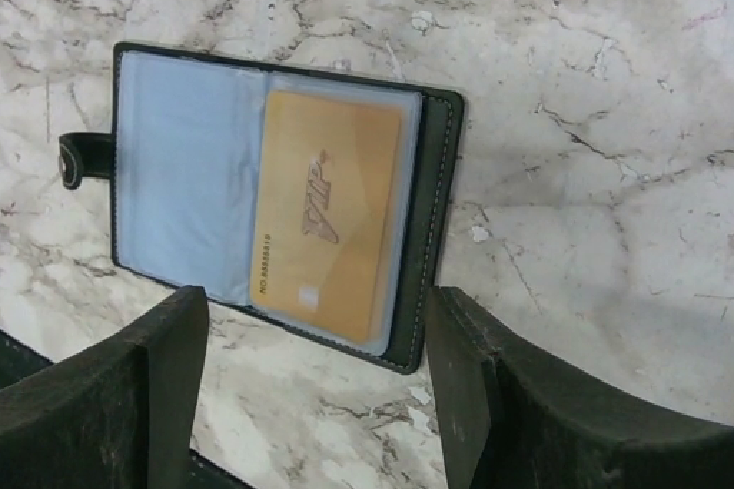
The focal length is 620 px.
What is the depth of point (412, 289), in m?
0.22
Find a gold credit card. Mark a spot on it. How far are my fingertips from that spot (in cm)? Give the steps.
Where the fingertips would meet: at (317, 299), depth ~ 14.9 cm
Gold credit card: at (326, 172), depth ~ 22.3 cm
Forward = object depth - fingertip depth = 22.3 - 14.9 = 7.4 cm
Right of the fingertips ~ 0.0 cm
Down from the fingertips ~ -3.7 cm
Straight-line distance = sqrt(forward**2 + right**2 + down**2) = sqrt(7.4**2 + 0.0**2 + (-3.7)**2) = 8.3 cm
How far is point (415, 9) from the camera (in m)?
0.21
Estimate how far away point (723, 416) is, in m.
0.18
